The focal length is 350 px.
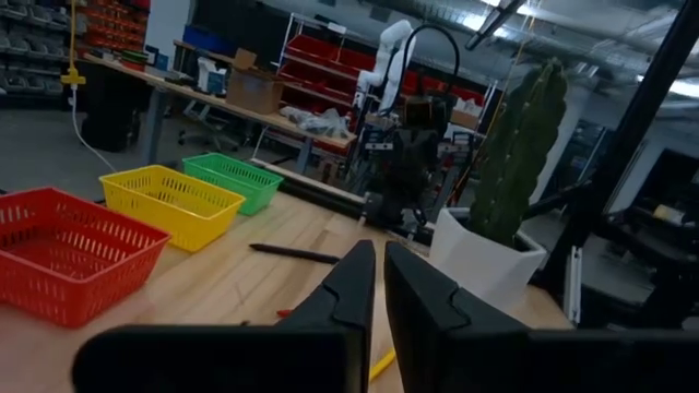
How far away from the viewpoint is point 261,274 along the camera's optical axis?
17.82 inches

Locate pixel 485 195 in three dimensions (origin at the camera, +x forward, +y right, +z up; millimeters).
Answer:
(467, 177, 5)

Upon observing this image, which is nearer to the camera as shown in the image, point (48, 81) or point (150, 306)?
point (150, 306)

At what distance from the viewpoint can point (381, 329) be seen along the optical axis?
42.6 centimetres

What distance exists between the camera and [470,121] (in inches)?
117.85

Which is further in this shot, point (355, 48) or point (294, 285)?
point (355, 48)

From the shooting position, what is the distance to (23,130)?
9.385ft

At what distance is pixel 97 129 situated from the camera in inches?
119.52

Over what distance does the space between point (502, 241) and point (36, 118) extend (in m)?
4.178

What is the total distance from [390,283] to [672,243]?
3.122 feet

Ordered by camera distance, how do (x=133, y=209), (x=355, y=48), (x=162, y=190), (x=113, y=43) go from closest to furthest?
(x=133, y=209) < (x=162, y=190) < (x=113, y=43) < (x=355, y=48)

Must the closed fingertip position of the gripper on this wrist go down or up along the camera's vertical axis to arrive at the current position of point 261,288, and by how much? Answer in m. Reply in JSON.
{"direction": "down", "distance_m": 0.087}

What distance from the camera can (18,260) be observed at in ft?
0.871

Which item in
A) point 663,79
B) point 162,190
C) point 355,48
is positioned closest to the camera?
point 162,190

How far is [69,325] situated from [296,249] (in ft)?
0.938

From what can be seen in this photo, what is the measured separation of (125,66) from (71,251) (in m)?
2.745

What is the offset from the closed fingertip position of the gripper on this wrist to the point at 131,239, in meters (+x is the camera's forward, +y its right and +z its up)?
(0.261, -0.242, -0.023)

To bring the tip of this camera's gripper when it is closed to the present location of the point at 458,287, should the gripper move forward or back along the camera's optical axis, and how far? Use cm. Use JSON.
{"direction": "back", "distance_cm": 3.5}

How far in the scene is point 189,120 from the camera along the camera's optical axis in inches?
181.09

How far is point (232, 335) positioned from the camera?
0.117 ft

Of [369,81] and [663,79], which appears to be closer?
[663,79]

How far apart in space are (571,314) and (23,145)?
351.4cm

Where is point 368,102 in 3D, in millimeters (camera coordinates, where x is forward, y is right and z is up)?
(2691, 127, 744)

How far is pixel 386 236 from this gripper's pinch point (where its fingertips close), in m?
0.628

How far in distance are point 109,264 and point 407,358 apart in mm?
398

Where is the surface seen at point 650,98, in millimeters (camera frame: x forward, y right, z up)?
(635, 542, 184)

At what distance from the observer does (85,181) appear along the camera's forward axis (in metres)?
2.388
